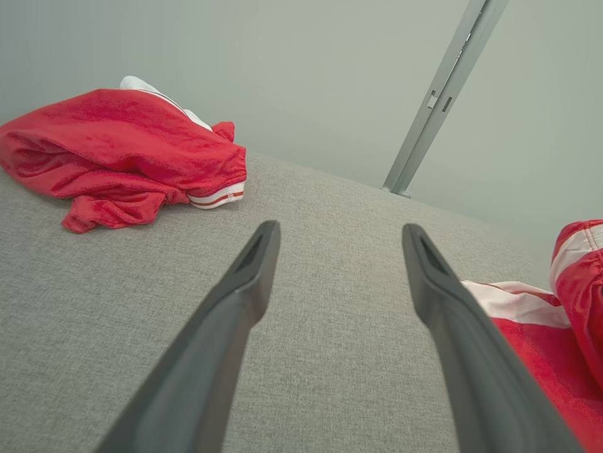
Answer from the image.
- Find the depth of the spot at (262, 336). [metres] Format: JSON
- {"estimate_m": 0.211}
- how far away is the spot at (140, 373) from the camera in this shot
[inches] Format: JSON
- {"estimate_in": 7.0}
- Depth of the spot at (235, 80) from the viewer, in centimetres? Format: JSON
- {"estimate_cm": 63.4}
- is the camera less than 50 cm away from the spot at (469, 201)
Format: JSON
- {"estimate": false}
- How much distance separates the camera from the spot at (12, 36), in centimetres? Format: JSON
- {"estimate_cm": 60.2}
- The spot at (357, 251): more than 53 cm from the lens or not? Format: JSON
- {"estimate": false}
